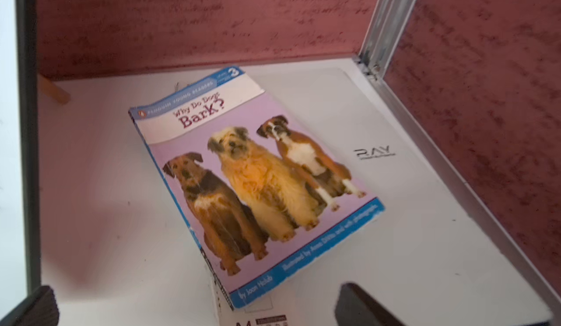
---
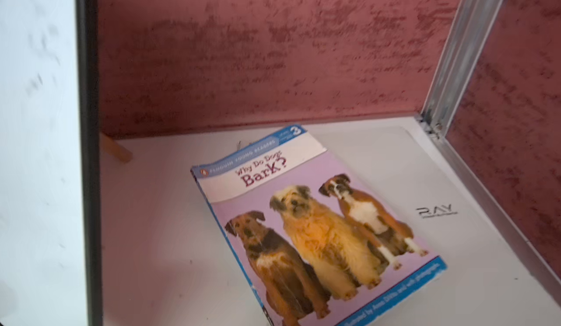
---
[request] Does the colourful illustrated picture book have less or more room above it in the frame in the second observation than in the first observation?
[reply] more
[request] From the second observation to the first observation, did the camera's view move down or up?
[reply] down
